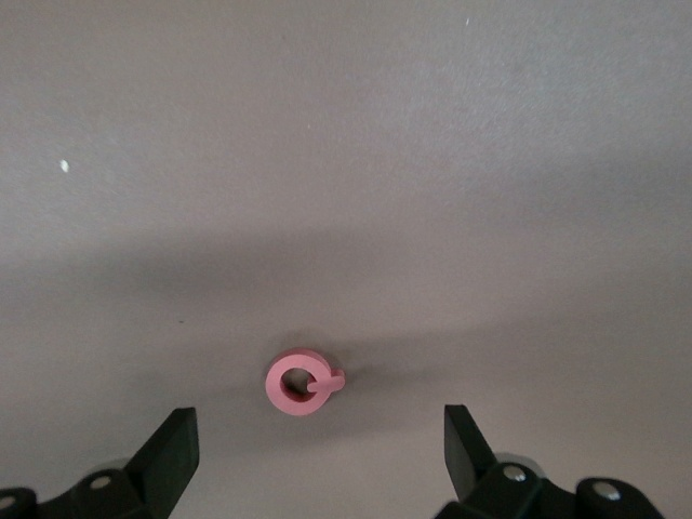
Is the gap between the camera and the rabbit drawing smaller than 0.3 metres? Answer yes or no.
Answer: Not in view.
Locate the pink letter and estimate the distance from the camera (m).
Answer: column 298, row 384, 0.213 metres
